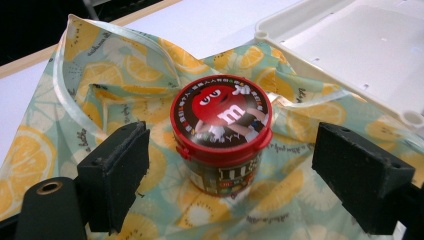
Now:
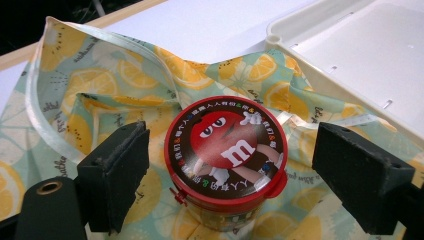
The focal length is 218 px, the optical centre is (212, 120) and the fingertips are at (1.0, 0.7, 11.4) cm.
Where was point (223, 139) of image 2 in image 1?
[219, 105]
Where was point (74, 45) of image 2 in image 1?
[88, 40]
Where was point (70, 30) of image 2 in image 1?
[86, 26]
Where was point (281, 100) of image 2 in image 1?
[269, 84]
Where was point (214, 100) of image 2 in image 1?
[210, 78]
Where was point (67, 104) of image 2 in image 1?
[80, 94]
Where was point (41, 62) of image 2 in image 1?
[64, 51]
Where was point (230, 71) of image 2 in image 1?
[224, 62]
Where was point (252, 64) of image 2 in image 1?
[242, 54]
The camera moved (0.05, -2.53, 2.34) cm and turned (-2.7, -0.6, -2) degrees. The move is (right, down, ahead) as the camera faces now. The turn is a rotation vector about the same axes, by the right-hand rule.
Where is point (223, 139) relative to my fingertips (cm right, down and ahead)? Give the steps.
In image 1: (219, 105)
Lens distortion: small
With the camera's turn undone = (219, 105) rotated by (2.7, 0.6, 2) degrees = (222, 95)
Shift in y = 95 − 139 = -44 px
Pixels from centre = 95 − 120 = -25 px
Depth = (focal length × move down − pixels from centre × move ahead) ÷ shift = (218 × (-2.53) − (-25) × 2.34) ÷ (-44) = (-551.54 − (-58.5)) ÷ (-44) = -493.04 ÷ (-44) = 11.2 cm
Right of the camera = (x − centre x) × depth ÷ focal length = (223 − 212) × 11.2 ÷ 218 = 0.6 cm
Down from the camera = (y − centre y) × depth ÷ focal length = (139 − 120) × 11.2 ÷ 218 = 1.0 cm
From the fingertips = (right, down, depth) − fingertips = (0.6, 1.0, 11.2) − (1.0, 0.7, 11.4) = (-0.4, 0.3, -0.2) cm
Would the fingertips close on that exact spot? yes
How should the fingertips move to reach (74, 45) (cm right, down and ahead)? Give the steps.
In image 1: (88, 40)
Lens distortion: small
With the camera's turn undone = (88, 40) rotated by (2.7, 0.6, 2) degrees = (92, 24)
Shift in y = 24 − 45 = -21 px
Pixels from centre = 24 − 120 = -96 px
Depth = (focal length × move down − pixels from centre × move ahead) ÷ shift = (218 × (-2.53) − (-96) × 2.34) ÷ (-21) = (-551.54 − (-224.64)) ÷ (-21) = -326.9 ÷ (-21) = 15.6 cm
Right of the camera = (x − centre x) × depth ÷ focal length = (74 − 212) × 15.6 ÷ 218 = -9.9 cm
Down from the camera = (y − centre y) × depth ÷ focal length = (45 − 120) × 15.6 ÷ 218 = -5.4 cm
From the fingertips = (right, down, depth) − fingertips = (-9.9, -5.4, 15.6) − (1.0, 0.7, 11.4) = (-10.9, -6.1, 4.2) cm
Would the fingertips close on that exact spot? no
